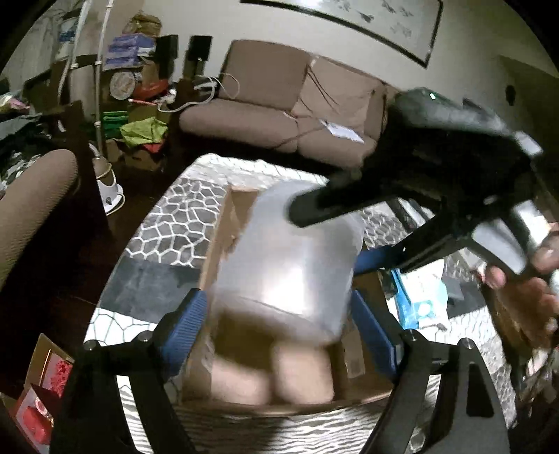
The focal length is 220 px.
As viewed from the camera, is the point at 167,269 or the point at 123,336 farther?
the point at 167,269

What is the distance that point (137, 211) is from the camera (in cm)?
85.4

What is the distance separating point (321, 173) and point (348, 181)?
100.4 cm

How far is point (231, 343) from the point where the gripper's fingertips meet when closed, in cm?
13.1

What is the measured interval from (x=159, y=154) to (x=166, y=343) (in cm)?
128.2

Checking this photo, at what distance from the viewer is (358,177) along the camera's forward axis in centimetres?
7.7

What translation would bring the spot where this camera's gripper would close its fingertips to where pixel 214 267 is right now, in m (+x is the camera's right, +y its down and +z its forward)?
(-0.054, -0.007, 0.046)

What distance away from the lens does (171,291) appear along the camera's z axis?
9.59 inches

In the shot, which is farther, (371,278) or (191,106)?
(191,106)

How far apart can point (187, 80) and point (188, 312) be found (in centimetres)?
110.9

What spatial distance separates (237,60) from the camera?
109.4cm

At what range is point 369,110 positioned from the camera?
1.239 metres

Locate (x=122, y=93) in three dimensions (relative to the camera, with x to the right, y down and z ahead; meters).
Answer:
(-1.051, -0.949, 0.922)

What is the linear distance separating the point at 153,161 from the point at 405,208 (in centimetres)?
126.7

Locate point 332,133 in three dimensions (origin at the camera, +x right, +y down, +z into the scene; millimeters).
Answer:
(272, -510, 983)

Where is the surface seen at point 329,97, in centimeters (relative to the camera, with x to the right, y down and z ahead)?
(32.6, -88.0, 115.9)

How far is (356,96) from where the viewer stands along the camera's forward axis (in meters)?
1.165

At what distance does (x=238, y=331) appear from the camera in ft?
0.746

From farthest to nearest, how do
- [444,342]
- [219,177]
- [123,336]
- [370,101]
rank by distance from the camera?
1. [370,101]
2. [219,177]
3. [444,342]
4. [123,336]

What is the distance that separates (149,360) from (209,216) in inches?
12.68

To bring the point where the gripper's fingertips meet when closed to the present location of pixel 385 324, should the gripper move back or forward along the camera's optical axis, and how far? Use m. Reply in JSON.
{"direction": "back", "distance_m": 0.049}

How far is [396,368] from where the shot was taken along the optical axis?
6.1 centimetres

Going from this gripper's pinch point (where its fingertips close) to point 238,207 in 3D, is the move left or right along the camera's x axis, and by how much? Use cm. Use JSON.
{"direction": "left", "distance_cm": 5.0}

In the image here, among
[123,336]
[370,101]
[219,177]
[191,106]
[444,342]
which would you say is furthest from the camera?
[370,101]

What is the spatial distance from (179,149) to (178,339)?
3.805ft

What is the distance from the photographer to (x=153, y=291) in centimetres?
23.5

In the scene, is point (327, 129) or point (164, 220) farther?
point (327, 129)
